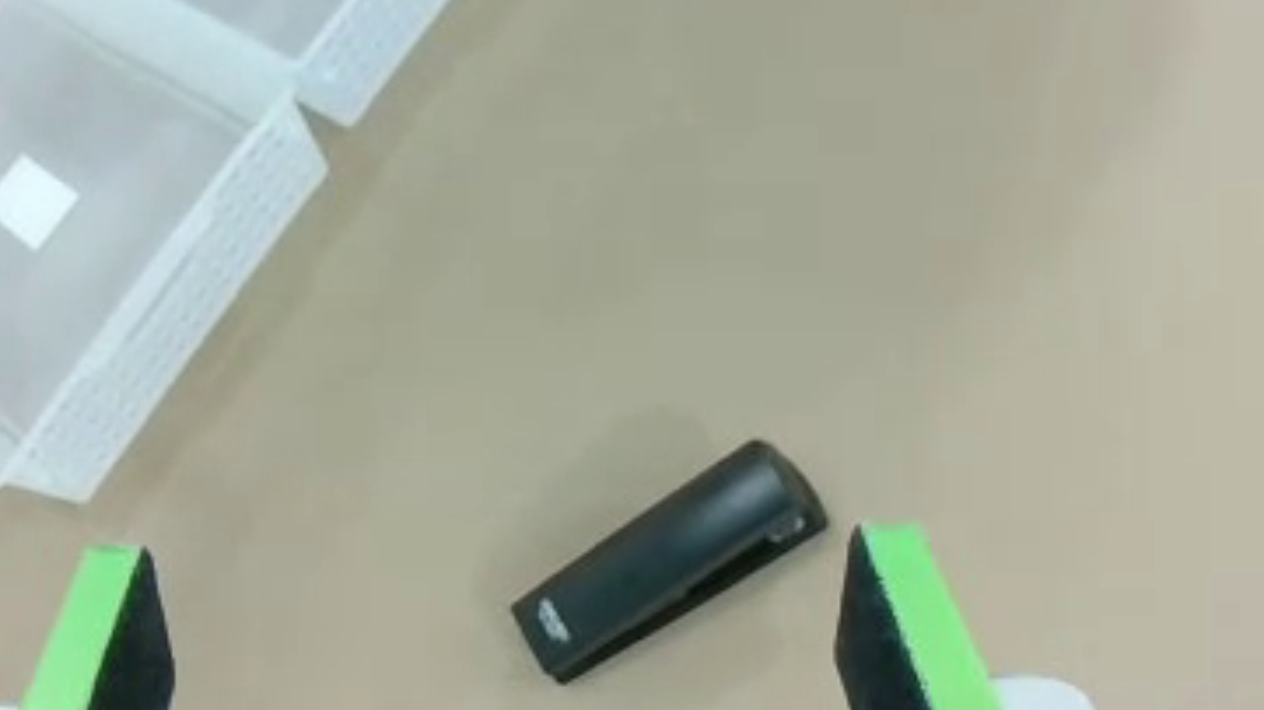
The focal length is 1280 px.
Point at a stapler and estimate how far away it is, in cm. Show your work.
Pixel: (667, 561)
Opposite edges: (534, 653), (805, 472)
Span in pixels = sqrt((805 - 534)^2 + (653 - 472)^2) = 326 px
Real span: about 11.6 cm
Depth = focal length * real span / span in pixels = 1280 * 11.6 / 326 = 45.5 cm
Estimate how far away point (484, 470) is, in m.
0.51
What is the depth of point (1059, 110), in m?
0.51
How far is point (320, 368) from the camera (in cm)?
54.8
